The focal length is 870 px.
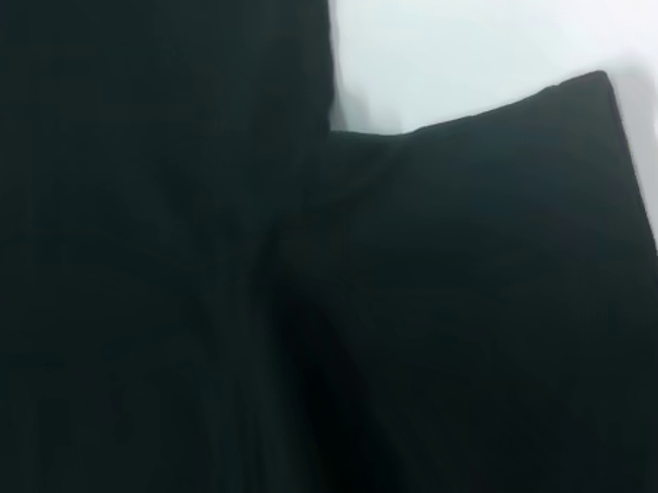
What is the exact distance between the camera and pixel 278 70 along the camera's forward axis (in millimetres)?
281

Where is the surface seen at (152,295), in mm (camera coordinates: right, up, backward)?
(-57, -16, -282)

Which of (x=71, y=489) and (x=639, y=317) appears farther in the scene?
(x=71, y=489)

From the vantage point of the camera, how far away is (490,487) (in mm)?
210

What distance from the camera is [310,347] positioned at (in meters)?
0.244

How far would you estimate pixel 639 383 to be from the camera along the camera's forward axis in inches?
7.92

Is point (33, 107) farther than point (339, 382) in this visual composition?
Yes

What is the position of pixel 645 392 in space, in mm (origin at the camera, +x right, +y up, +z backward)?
(71, -33, -200)

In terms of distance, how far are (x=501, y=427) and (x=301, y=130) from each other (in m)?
0.109

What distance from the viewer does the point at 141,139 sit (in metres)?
0.304

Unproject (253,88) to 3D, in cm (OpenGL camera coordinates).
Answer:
(-2.4, 5.1, -28.4)

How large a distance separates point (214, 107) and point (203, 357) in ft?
0.276

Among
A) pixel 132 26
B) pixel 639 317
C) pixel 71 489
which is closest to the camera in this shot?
pixel 639 317

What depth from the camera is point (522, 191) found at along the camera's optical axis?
227 millimetres

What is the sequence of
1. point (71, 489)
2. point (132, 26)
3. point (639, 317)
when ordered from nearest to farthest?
1. point (639, 317)
2. point (71, 489)
3. point (132, 26)

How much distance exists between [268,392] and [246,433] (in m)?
0.013

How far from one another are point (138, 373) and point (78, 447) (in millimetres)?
32

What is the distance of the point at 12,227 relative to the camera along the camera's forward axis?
0.327 metres

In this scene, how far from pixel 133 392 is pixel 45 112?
124mm

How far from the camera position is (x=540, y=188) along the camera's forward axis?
22.5cm

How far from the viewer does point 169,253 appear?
0.927ft

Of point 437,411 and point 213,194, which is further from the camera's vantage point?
point 213,194

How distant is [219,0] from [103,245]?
0.304ft
